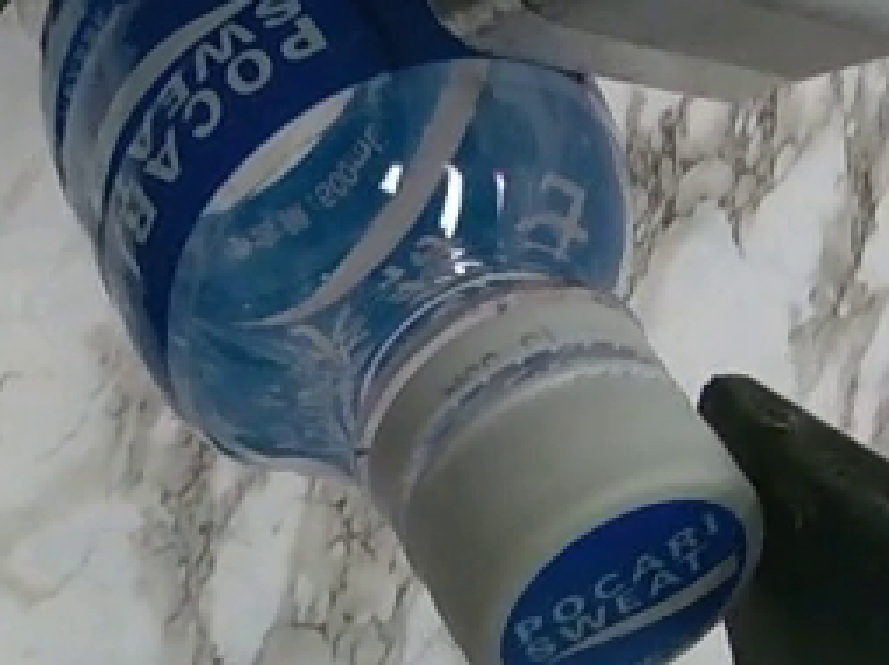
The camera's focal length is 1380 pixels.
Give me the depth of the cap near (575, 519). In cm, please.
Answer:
roughly 11.1 cm
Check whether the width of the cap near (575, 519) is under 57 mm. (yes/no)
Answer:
yes
